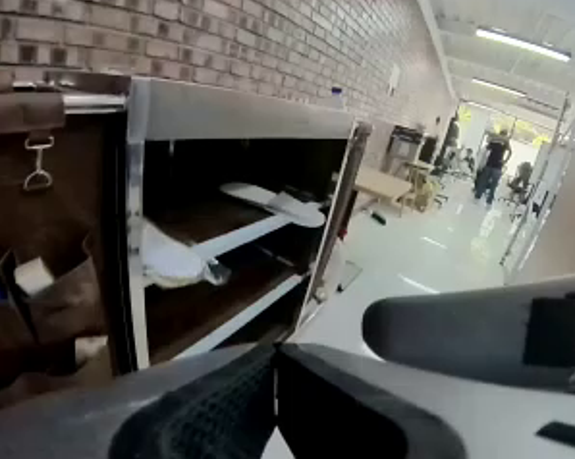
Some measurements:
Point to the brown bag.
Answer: (10, 243)
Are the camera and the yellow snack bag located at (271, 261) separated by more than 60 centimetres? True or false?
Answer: no yellow snack bag in this image
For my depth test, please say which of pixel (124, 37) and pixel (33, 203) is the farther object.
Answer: pixel (124, 37)
